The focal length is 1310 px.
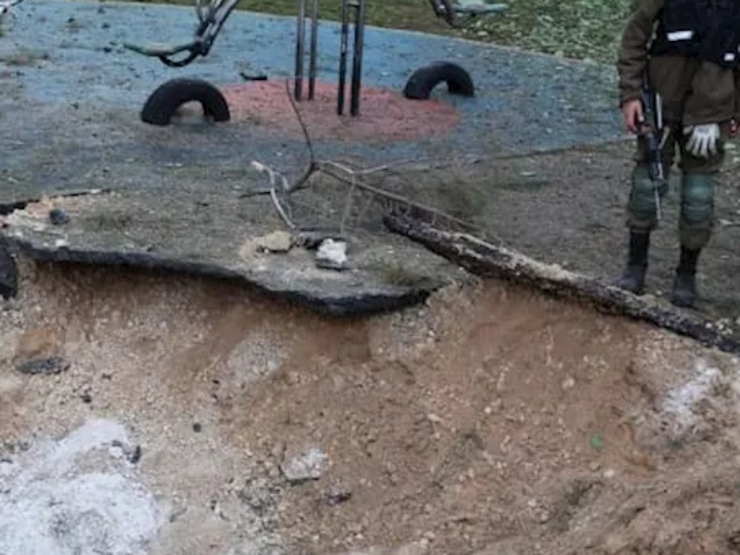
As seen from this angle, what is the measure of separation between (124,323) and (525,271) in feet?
6.10

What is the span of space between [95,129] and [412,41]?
5.30m

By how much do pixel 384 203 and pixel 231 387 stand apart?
1663 millimetres

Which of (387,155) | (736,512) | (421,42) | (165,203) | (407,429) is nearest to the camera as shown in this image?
(736,512)

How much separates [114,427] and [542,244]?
8.15 ft

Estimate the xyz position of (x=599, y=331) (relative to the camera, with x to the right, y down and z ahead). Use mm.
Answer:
(928, 219, 5354)

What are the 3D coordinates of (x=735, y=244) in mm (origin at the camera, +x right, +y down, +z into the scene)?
(1928, -175, 7015)

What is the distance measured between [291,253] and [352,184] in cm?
67

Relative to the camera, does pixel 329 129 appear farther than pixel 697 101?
Yes

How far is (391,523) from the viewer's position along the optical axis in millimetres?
4949

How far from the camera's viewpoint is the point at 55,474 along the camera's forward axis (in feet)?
17.3

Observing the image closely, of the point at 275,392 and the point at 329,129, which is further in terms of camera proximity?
the point at 329,129

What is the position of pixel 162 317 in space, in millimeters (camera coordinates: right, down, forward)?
(-951, 184, 5948)

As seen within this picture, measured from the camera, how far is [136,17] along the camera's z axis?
13589 millimetres

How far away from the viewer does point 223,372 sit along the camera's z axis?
224 inches

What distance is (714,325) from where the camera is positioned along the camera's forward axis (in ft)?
18.0

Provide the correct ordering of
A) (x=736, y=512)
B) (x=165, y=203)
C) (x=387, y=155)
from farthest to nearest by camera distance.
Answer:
(x=387, y=155)
(x=165, y=203)
(x=736, y=512)

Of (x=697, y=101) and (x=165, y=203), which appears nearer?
(x=697, y=101)

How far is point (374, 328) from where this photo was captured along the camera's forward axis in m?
5.55

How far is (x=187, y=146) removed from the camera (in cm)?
826

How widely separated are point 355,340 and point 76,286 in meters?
1.40

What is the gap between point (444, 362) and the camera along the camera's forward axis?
545 cm

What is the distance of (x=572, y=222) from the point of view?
23.7 feet
